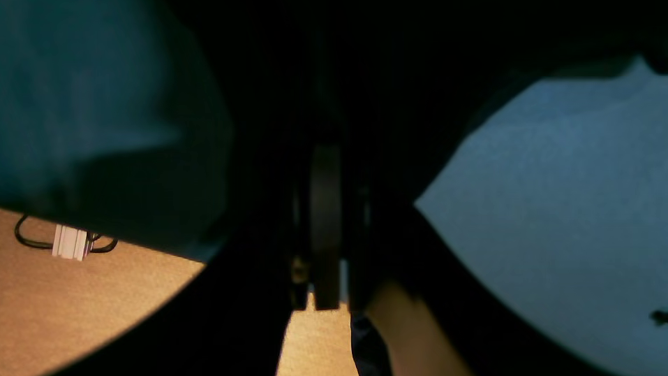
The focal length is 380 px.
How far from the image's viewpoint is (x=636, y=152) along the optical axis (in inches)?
6.83

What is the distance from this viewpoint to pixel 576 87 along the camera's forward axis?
15.9 centimetres

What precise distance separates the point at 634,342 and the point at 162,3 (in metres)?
0.29

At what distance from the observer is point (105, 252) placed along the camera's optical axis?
90.2 centimetres

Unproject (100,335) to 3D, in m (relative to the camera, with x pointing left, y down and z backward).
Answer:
(0.593, 0.375, -0.967)

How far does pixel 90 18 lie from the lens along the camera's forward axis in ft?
0.41

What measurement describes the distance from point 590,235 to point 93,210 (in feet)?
0.72

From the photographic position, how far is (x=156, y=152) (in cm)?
13.9

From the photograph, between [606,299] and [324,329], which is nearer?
[606,299]

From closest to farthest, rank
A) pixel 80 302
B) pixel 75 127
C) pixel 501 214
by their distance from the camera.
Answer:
pixel 75 127 → pixel 501 214 → pixel 80 302

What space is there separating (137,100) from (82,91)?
1.7 cm

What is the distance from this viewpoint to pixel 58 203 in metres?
0.14

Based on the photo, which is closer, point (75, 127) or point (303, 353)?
point (75, 127)

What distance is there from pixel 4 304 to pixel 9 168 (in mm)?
1058

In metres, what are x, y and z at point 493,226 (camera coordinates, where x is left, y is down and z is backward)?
(-0.074, 0.018, -0.176)

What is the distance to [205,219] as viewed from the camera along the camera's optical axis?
0.15 metres

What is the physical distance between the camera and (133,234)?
0.15 m

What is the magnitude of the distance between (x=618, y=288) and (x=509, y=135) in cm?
11.5

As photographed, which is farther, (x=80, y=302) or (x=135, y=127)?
(x=80, y=302)

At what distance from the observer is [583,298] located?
0.20 metres

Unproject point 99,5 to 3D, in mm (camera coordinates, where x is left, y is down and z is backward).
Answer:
(75, -58, -124)

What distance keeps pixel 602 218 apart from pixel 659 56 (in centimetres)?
7.4

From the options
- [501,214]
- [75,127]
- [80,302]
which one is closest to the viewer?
[75,127]
